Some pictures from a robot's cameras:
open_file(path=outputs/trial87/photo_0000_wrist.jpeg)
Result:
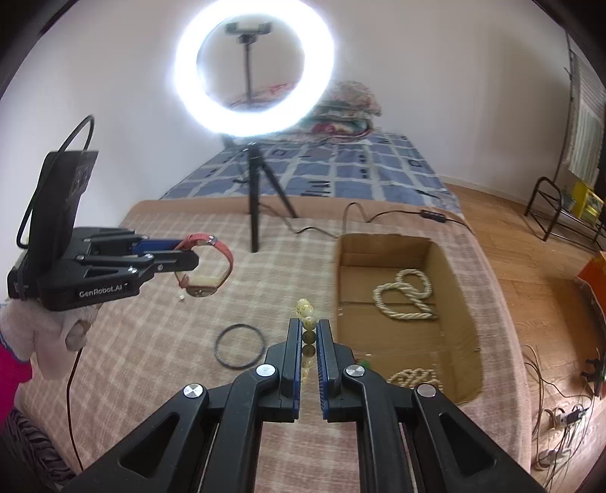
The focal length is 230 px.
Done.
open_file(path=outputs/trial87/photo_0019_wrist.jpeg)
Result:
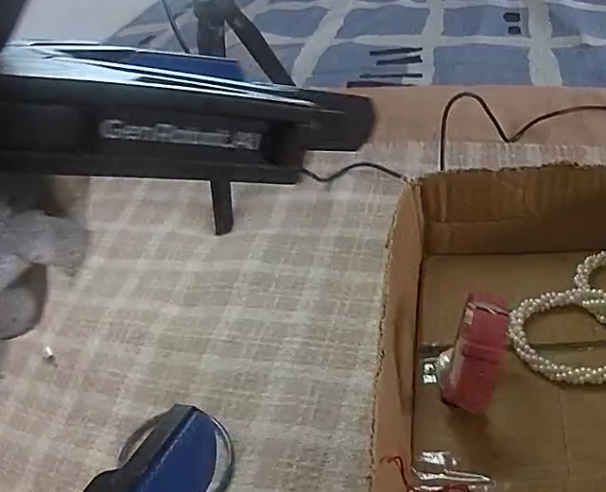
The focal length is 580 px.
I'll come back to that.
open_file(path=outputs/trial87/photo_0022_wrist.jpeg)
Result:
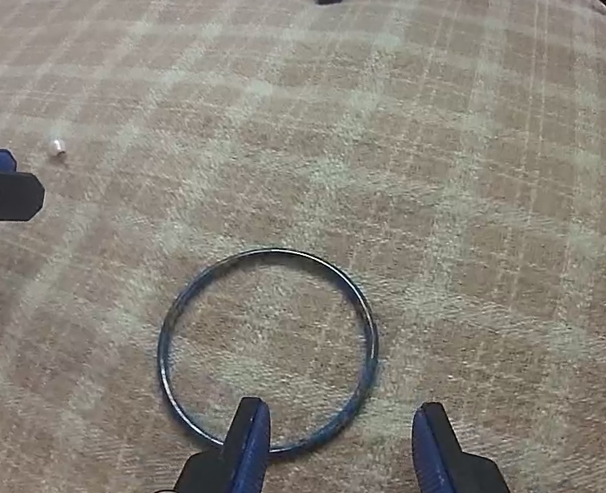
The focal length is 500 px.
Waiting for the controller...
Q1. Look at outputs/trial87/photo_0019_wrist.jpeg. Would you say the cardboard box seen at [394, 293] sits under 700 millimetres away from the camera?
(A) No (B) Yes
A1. B

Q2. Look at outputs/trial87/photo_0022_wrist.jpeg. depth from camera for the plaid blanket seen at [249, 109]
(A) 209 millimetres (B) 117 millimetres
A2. A

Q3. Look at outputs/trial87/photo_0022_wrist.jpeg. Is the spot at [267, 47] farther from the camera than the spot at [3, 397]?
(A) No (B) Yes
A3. B

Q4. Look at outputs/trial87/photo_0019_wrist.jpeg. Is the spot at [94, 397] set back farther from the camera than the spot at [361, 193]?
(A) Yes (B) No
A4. B

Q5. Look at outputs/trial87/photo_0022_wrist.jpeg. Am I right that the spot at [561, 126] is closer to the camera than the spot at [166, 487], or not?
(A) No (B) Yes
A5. A

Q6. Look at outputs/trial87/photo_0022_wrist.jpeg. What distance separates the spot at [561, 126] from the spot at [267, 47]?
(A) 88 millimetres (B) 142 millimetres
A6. B

